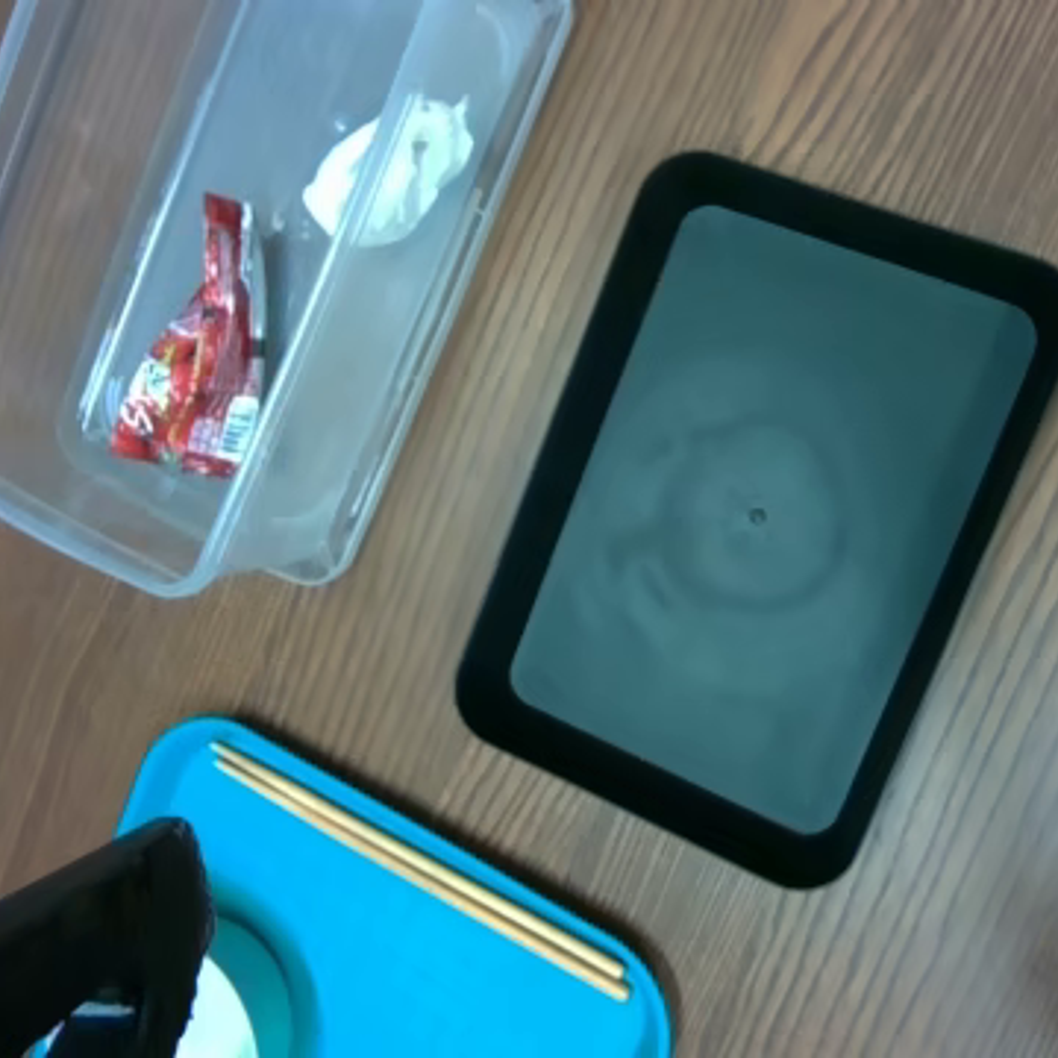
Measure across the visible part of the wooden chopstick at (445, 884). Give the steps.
True span ≈ 23.7 cm
Opposite edges: (219, 758), (627, 985)
Apparent span = √((627 − 219)² + (985 − 758)²) = 467 px
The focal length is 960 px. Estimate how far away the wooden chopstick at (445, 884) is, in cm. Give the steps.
Distance = focal length × true span / apparent span = 960 × 23.7 / 467 = 48.7 cm
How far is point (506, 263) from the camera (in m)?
0.458
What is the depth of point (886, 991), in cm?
42.1
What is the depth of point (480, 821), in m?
0.465
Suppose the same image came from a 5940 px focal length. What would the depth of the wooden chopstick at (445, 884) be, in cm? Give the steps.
Distance = focal length × true span / apparent span = 5940 × 23.7 / 467 = 301.5 cm
